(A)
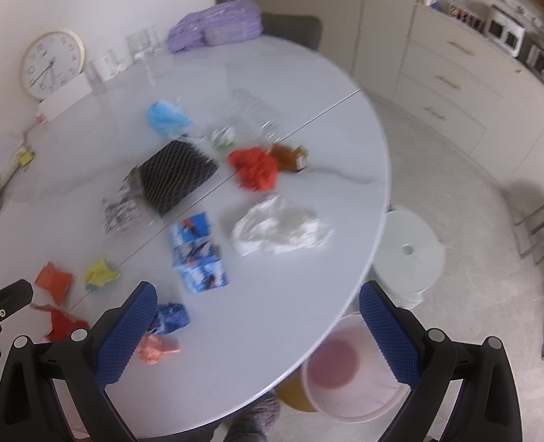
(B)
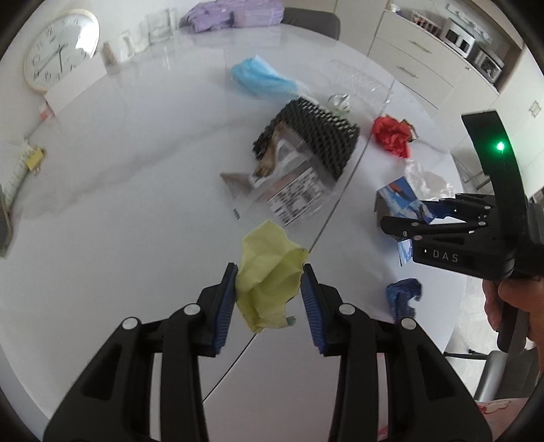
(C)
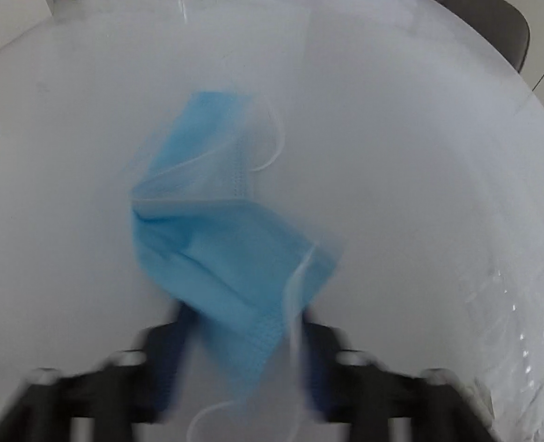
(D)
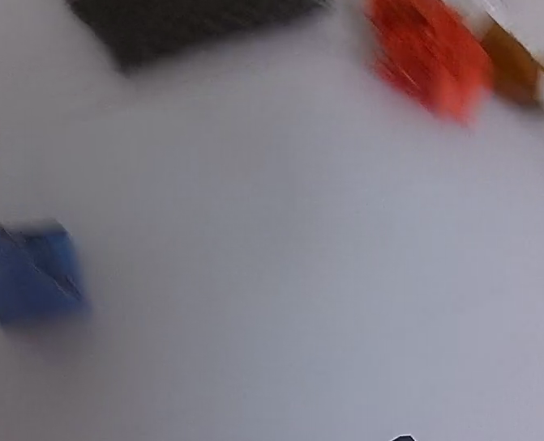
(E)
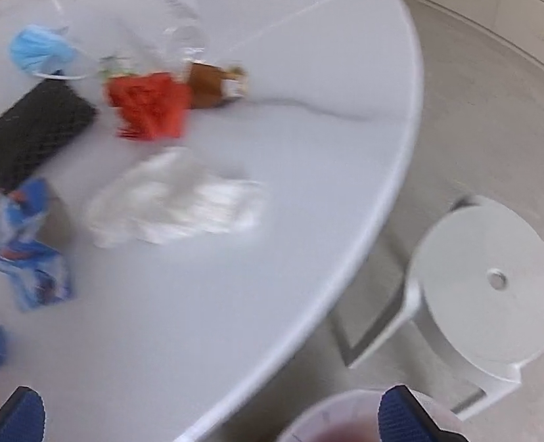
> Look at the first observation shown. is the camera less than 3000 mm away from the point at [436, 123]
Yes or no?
Yes
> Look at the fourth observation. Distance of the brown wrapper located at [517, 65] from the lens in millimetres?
Around 235 mm
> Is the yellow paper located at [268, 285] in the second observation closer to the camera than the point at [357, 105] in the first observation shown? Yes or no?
Yes
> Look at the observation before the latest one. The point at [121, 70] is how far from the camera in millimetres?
Around 234 mm
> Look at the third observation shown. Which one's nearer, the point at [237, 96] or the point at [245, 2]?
The point at [237, 96]
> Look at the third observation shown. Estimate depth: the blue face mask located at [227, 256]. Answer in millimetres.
Around 106 mm
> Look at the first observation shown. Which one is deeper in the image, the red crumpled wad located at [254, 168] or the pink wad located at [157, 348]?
The red crumpled wad
